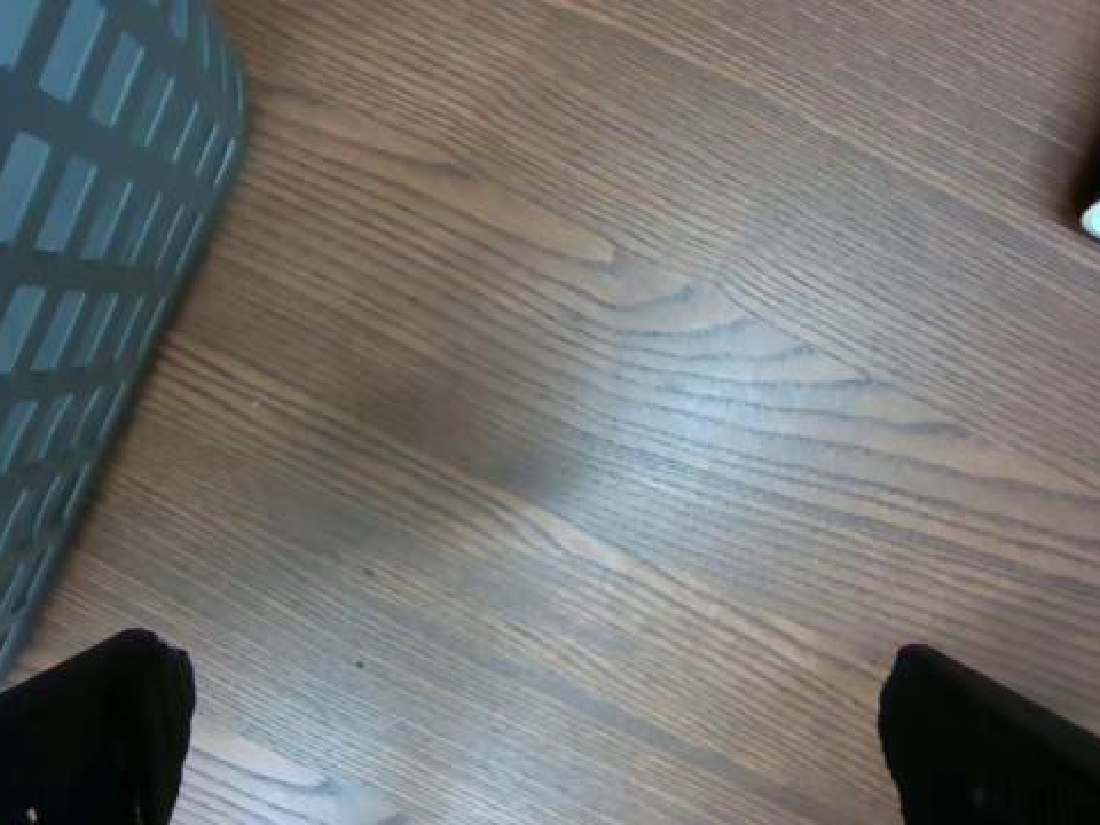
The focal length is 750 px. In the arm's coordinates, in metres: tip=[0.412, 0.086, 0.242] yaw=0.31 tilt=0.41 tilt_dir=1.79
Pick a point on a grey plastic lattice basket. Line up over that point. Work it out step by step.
Grey plastic lattice basket: at (17, 127)
Where the gripper would land: (505, 460)
Offset right in the image ≈ -0.112 m
Offset up in the image ≈ 0.094 m
Image right, in the arm's axes = (cos(yaw), sin(yaw)) = (cos(0.31), sin(0.31)) = (0.952, 0.305)
Image up, in the arm's axes = (-sin(yaw), cos(yaw)) = (-0.305, 0.952)
Move = offset right × image right + offset up × image up = -0.112 × (0.952, 0.305) + 0.094 × (-0.305, 0.952) = (-0.135, 0.055) m
New position = tip + move = (0.412, 0.086) + (-0.135, 0.055) = (0.277, 0.141) m
Distance to move = √((-0.135)² + 0.055²) = 0.146 m
Lined up before moving (within 0.02 m)? 0.146 ≥ 0.02, so no
